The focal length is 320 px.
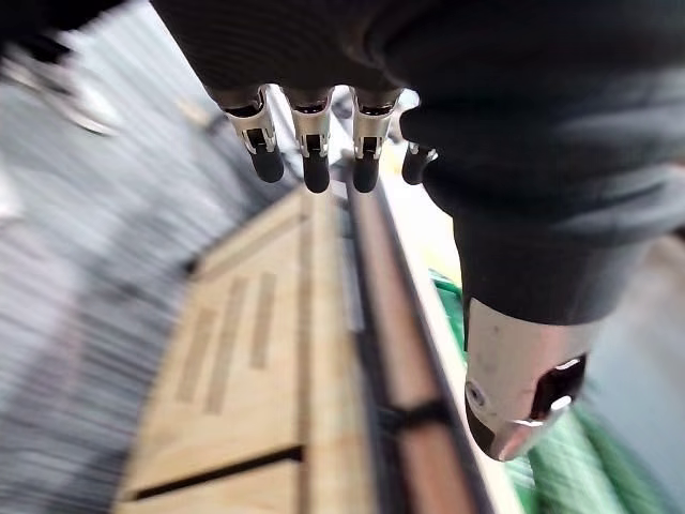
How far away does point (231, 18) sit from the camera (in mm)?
64

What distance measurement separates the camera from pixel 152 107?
1.063 meters

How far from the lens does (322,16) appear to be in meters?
0.062

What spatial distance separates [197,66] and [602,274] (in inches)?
3.98

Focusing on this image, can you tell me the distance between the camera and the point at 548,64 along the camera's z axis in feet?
0.142

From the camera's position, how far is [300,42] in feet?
0.224

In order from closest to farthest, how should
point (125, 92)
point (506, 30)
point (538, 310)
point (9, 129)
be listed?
point (506, 30) < point (538, 310) < point (9, 129) < point (125, 92)

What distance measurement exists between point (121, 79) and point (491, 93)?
51.79 inches

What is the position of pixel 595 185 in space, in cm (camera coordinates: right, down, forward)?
(3.9, -1.3, 5.2)

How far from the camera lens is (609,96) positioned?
0.145ft

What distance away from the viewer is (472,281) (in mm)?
75

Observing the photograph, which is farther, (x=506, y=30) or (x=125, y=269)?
(x=125, y=269)

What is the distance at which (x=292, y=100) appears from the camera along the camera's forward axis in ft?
0.398

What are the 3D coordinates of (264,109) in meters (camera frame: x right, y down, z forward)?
(-0.035, -0.063, 0.130)

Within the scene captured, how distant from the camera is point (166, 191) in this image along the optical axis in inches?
38.32

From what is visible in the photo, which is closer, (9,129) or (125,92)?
(9,129)

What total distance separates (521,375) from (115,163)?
108.4 cm

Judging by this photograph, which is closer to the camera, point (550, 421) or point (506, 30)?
point (506, 30)

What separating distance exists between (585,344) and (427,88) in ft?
0.219

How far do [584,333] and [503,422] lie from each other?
1.61 inches

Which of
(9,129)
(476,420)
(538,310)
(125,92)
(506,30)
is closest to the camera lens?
(506,30)

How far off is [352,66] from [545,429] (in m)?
0.113

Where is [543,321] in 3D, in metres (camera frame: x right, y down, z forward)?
(0.042, 0.012, 0.071)
